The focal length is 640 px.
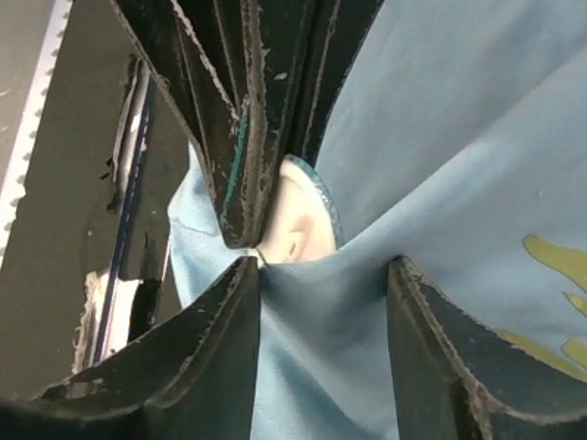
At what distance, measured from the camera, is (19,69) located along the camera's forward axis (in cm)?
30.9

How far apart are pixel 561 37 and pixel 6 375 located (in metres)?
0.23

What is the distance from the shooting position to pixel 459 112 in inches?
8.13

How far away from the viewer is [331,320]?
5.90 inches

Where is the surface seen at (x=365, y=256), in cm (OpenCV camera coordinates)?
(1.6, 0.8, 14.4)

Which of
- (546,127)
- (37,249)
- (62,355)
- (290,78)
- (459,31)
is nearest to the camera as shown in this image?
(290,78)

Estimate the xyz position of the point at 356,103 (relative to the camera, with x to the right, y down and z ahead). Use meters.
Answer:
(0.022, -0.040, 0.215)

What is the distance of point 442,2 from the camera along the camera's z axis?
221 mm

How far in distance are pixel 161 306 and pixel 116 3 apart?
11.0 centimetres

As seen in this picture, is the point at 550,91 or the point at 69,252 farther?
the point at 69,252

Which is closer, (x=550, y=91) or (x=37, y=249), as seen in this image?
(x=550, y=91)

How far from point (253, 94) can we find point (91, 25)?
19.6 centimetres

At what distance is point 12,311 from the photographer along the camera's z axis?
0.25 meters

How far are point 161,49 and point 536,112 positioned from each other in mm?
100

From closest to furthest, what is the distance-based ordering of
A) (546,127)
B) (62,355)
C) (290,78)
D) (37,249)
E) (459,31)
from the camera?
(290,78) < (546,127) < (459,31) < (62,355) < (37,249)

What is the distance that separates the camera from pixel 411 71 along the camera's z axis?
0.704 feet

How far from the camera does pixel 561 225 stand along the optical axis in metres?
0.17

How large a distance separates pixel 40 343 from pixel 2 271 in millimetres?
40

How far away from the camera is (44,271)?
25.5cm

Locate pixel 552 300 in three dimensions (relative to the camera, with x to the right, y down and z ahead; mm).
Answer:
(69, 21, 165)

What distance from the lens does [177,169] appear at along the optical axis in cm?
25.1

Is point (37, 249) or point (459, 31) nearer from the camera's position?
point (459, 31)

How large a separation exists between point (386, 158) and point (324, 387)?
0.259 feet
